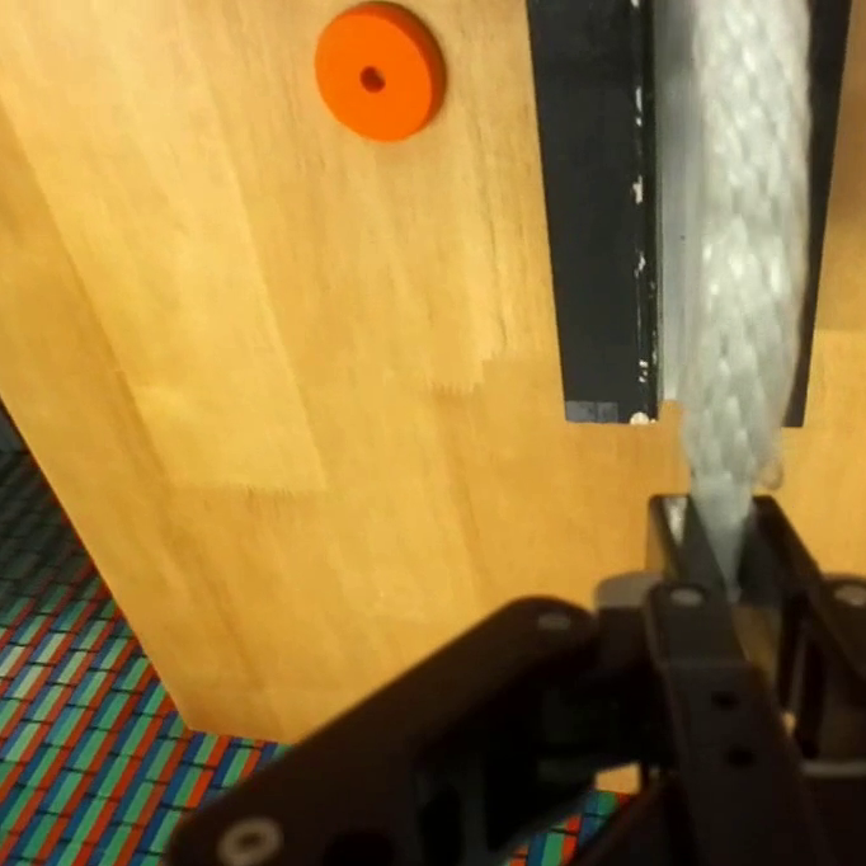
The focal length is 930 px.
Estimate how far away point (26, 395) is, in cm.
40.1
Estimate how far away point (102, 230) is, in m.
0.34
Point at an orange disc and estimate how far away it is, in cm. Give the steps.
Location: (381, 74)
Edges: (324, 100), (436, 44)
Span in pixels = √((436 - 324)² + (100 - 44)²) = 125 px
True span ≈ 3.8 cm
Depth = focal length × true span / span in pixels = 930 × 3.8 / 125 = 28.3 cm
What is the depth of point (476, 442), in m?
0.37
